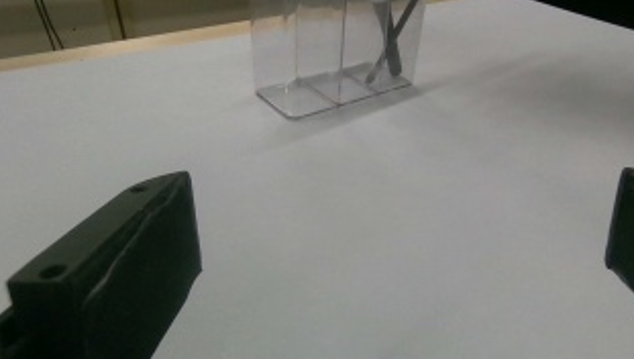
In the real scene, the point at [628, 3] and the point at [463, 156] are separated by 0.919 m, point to point.
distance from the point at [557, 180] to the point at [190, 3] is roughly 1.464 m
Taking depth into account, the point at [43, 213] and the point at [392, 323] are 0.184 m apart.
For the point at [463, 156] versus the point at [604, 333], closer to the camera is the point at [604, 333].
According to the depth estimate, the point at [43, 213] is 0.240 m from the camera.
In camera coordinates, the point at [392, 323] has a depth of 0.188 m.
